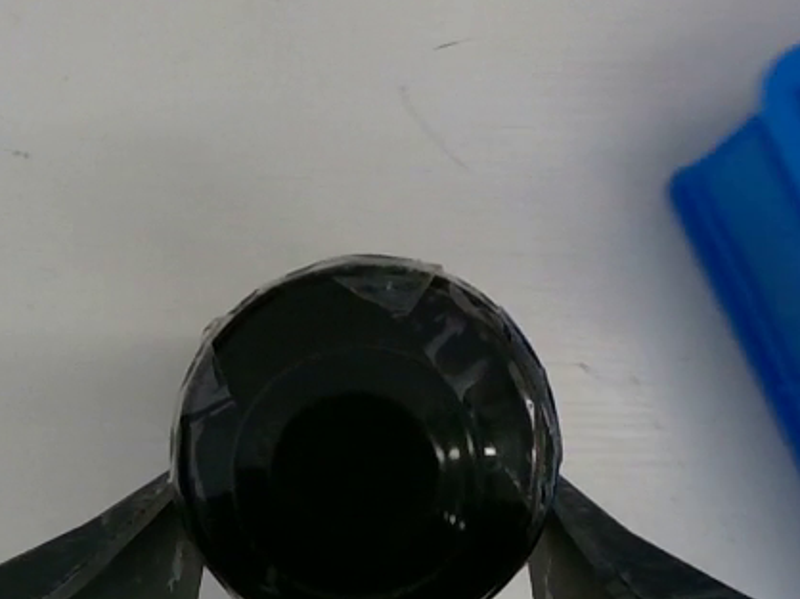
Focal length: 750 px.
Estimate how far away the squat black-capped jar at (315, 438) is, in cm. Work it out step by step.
Physical span ≈ 5.7 cm
Edge pixels: (178, 411), (554, 486)
Span in pixels = sqrt((554 - 178)^2 + (486 - 411)^2) = 383 px
Distance = focal length * physical span / span in pixels = 750 * 5.7 / 383 = 11.2 cm
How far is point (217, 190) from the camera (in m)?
0.293
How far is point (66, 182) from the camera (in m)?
0.293
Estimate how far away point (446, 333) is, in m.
0.108
